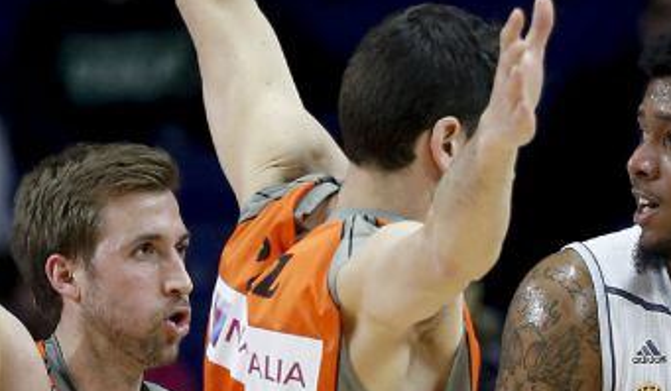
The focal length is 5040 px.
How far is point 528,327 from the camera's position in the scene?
926 cm

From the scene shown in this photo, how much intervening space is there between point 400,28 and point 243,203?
0.89m

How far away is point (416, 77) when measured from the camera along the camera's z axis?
9.12 m

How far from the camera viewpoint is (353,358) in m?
8.89

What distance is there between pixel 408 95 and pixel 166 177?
3.03 ft

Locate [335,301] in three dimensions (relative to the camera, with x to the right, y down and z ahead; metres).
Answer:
(0.00, 0.19, 8.93)

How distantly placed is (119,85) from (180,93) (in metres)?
0.23

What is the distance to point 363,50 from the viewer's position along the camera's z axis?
938 centimetres

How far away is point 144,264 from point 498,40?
0.86 meters

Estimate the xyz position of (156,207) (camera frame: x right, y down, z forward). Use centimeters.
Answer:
(-35, 2, 974)

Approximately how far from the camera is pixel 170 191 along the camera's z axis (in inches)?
390

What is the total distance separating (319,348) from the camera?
890 cm

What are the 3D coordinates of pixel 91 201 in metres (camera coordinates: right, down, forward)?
(-0.47, 0.01, 9.70)

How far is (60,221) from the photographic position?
9704mm

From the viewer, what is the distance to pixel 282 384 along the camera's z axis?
903 centimetres

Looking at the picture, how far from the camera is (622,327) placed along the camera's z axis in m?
9.40

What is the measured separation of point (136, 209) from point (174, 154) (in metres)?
8.71

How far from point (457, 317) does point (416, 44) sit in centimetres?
58

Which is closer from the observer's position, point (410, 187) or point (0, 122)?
point (410, 187)

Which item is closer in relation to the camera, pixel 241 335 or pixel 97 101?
pixel 241 335

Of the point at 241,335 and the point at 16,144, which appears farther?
the point at 16,144
